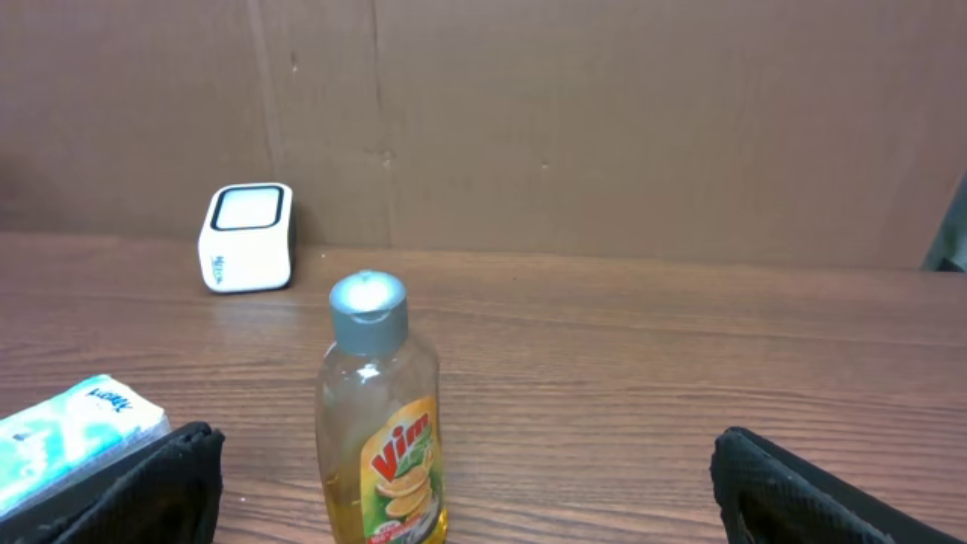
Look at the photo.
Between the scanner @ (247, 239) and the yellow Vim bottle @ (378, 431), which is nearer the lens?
the yellow Vim bottle
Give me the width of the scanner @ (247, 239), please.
approx. 94 mm
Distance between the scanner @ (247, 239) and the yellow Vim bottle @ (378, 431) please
approx. 379 mm
